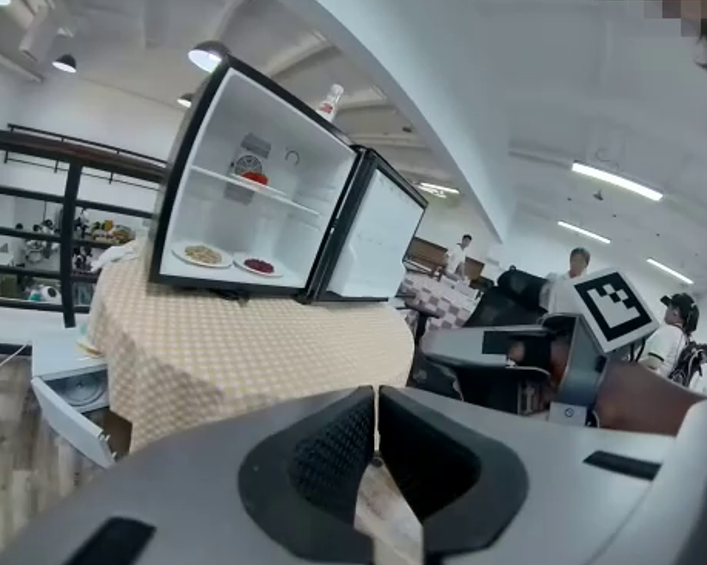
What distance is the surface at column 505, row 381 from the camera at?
15.9 cm
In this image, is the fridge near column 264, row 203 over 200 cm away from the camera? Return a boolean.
False
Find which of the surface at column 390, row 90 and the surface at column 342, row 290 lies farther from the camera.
The surface at column 390, row 90
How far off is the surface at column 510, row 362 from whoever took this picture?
14.4 cm
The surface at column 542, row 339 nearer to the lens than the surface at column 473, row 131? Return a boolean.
True
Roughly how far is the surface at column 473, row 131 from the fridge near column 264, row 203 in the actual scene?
292.1 cm
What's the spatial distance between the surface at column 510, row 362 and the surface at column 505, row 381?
2.8 cm
